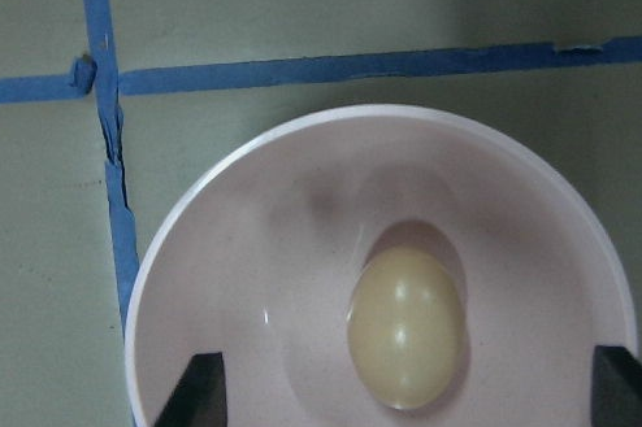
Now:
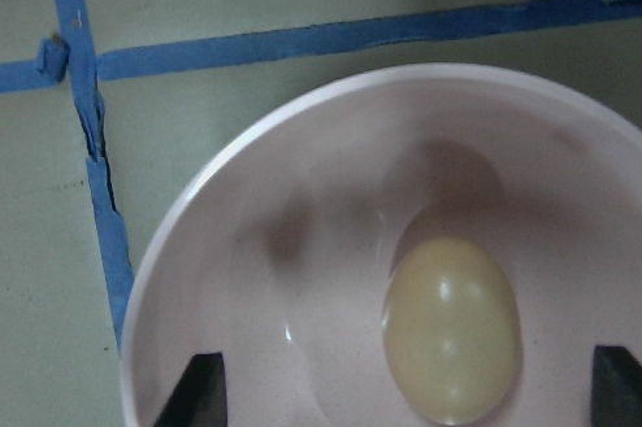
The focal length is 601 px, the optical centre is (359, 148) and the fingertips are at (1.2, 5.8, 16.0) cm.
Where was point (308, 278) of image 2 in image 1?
[289, 275]
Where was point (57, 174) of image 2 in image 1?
[80, 173]
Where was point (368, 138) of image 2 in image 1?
[345, 159]
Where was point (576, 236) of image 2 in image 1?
[519, 252]
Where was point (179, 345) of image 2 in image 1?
[174, 325]
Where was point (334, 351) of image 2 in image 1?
[307, 339]
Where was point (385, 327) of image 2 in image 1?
[349, 321]
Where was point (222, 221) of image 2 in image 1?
[216, 222]
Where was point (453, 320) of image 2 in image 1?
[406, 319]
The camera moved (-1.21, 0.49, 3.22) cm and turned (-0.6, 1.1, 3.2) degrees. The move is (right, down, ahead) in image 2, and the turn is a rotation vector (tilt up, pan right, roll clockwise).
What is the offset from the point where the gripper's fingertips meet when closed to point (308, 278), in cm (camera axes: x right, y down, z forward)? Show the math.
Same point in image 1: (289, 275)
Lens distortion: small
With the camera's turn undone = (289, 275) rotated by (0.6, -1.1, -3.2) degrees = (284, 273)
Disparity in x = 284 - 308 = -24 px
Pixels from centre = 284 - 359 = -75 px
Depth = (focal length × move right - pixels from centre × move ahead) / disparity = (601 × (-1.21) - (-75) × 3.22) / (-24) = (-727.21 - (-241.5)) / (-24) = -485.71 / (-24) = 20.2 cm
Right of the camera = (x - centre x) × depth / focal length = (308 - 359) × 20.2 / 601 = -1.7 cm
Down from the camera = (y - centre y) × depth / focal length = (278 - 148) × 20.2 / 601 = 4.4 cm
Offset = (right, down, depth) - fingertips = (-1.7, 4.4, 20.2) - (1.2, 5.8, 16.0) = (-2.9, -1.4, 4.2) cm
If I closed now, would that point be between the fingertips? no
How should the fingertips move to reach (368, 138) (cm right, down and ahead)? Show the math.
Same point in image 1: (345, 159)
Lens distortion: small
With the camera's turn undone = (345, 159) rotated by (0.6, -1.1, -3.2) degrees = (334, 154)
Disparity in x = 334 - 368 = -34 px
Pixels from centre = 334 - 359 = -25 px
Depth = (focal length × move right - pixels from centre × move ahead) / disparity = (601 × (-1.21) - (-25) × 3.22) / (-34) = (-727.21 - (-80.5)) / (-34) = -646.71 / (-34) = 19.0 cm
Right of the camera = (x - centre x) × depth / focal length = (368 - 359) × 19.0 / 601 = 0.3 cm
Down from the camera = (y - centre y) × depth / focal length = (138 - 148) × 19.0 / 601 = -0.3 cm
Offset = (right, down, depth) - fingertips = (0.3, -0.3, 19.0) - (1.2, 5.8, 16.0) = (-0.9, -6.1, 3.0) cm
If I closed now, would that point be between the fingertips? no
